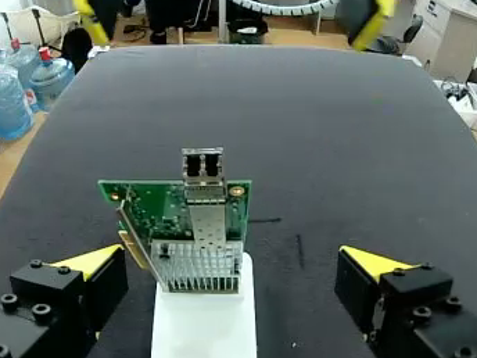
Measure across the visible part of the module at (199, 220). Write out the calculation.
Actual span ~ 5.9 cm
Opposite edges: (119, 220), (247, 220)
Span in pixels = 247 - 119 = 128 px
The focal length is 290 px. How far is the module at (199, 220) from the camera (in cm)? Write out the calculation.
Depth = focal length * actual span / span in pixels = 290 * 5.9 / 128 = 13.4 cm
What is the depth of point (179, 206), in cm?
12.4
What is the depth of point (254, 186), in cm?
30.4
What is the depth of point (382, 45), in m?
1.431
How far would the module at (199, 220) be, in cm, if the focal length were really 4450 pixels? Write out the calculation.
Depth = focal length * actual span / span in pixels = 4450 * 5.9 / 128 = 205.1 cm
